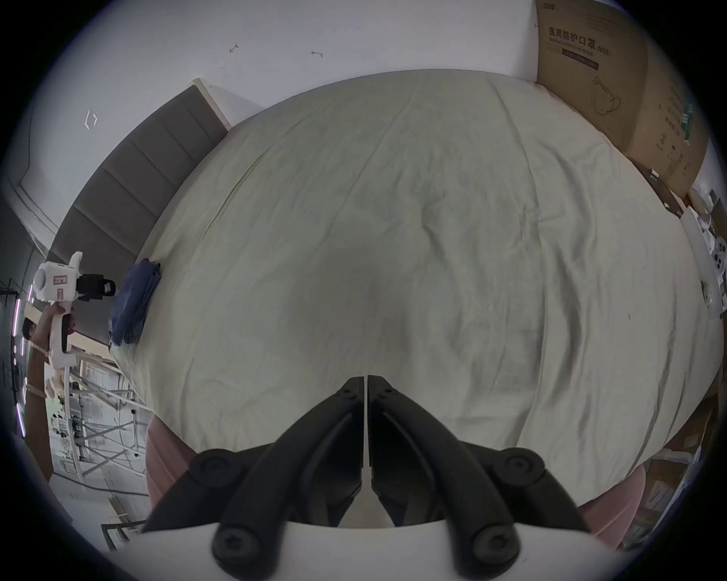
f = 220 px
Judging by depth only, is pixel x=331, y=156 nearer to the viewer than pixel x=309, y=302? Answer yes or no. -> No.
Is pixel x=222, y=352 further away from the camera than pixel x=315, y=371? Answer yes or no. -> Yes.
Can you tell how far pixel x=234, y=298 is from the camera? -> 224 mm.
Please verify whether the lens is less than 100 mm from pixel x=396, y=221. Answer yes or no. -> No.
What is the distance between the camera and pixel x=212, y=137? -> Approximately 682 mm.
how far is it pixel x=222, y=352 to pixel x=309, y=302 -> About 119 mm.
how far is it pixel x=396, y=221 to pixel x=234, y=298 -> That's roughly 202 mm.
